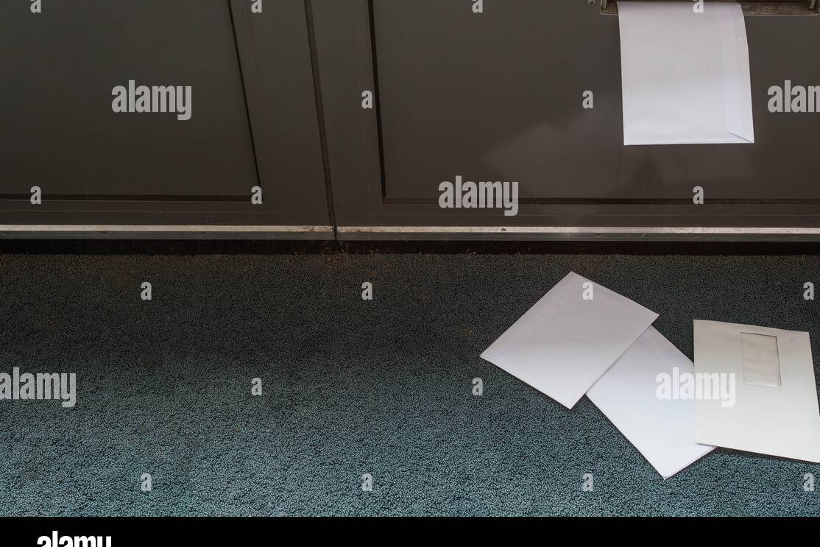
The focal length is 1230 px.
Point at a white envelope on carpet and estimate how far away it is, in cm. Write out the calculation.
Location: (570, 337)
Edge pixels: (504, 369), (640, 305)
Size in pixels = √((640 - 504)² + (369 - 305)²) = 150 px
Physical size ≈ 19.5 cm
Distance from the camera = focal length · physical size / size in pixels = 1230 · 19.5 / 150 = 159.9 cm
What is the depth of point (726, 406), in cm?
149.2
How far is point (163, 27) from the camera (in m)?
1.53
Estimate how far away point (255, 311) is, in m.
1.63
